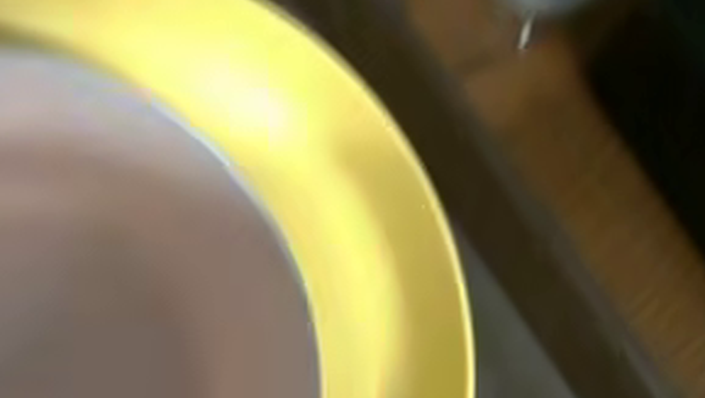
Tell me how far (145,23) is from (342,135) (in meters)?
0.053

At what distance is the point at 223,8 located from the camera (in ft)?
0.612

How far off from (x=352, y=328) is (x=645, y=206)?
0.089m

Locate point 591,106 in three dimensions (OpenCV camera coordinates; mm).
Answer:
(62, -24, 226)

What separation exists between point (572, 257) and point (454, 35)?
6.6 cm

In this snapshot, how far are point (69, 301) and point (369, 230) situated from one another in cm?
7.1

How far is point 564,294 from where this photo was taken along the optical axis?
207 millimetres

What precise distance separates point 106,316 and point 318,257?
2.02 inches

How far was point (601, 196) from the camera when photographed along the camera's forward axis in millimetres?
218

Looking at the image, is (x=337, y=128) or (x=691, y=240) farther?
(x=691, y=240)

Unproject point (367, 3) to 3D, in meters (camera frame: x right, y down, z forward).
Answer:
(0.003, -0.051, 0.218)

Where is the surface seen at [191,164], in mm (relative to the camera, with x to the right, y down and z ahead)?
(-38, -8, 187)

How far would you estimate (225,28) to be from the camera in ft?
0.615

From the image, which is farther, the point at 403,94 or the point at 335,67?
the point at 403,94

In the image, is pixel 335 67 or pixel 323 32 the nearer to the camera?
pixel 335 67

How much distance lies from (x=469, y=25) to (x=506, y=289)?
0.236ft

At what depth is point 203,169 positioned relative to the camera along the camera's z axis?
0.188 m

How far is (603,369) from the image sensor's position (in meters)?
0.203

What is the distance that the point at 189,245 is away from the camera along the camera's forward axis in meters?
0.185

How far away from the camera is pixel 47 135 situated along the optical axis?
0.586ft

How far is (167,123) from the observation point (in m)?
0.187
